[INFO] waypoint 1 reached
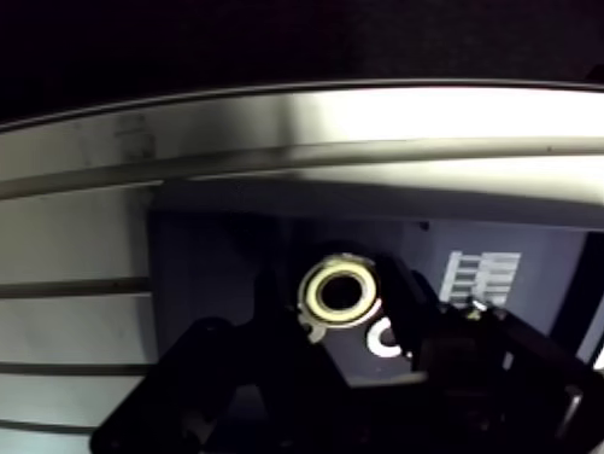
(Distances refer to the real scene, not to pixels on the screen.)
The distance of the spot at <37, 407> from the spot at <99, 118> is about 17 centimeters.
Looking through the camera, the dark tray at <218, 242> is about 18 centimeters away.
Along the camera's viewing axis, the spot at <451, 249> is 19 centimeters out.
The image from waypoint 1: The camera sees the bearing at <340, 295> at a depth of 18 centimeters.
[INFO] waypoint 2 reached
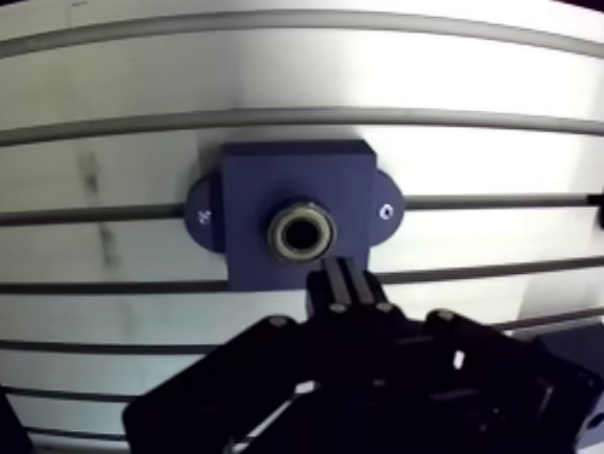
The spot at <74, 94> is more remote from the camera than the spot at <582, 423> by 11 centimeters.
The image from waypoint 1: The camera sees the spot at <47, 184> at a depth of 17 centimeters.
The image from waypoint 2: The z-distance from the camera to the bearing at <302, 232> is 23 centimeters.
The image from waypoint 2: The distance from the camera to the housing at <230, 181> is 22 centimeters.
